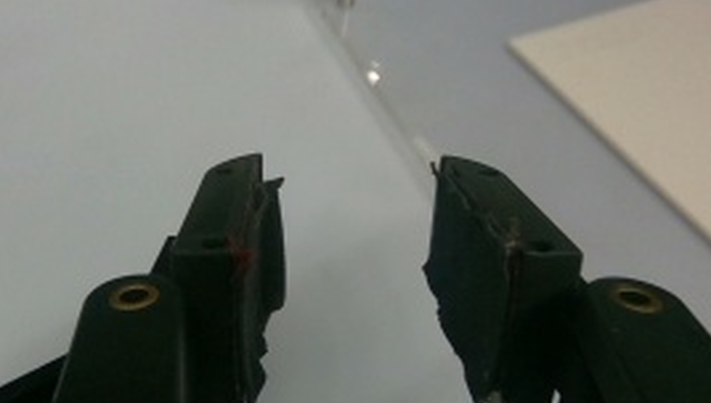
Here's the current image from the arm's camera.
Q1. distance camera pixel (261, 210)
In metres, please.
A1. 0.088 m

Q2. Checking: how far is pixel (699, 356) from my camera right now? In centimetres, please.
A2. 6.5 cm

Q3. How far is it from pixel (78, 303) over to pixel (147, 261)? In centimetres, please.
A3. 2.3 cm

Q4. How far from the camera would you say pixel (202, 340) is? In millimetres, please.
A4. 74 mm

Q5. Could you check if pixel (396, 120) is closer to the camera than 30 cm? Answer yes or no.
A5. yes

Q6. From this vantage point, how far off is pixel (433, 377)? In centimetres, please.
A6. 16.2 cm

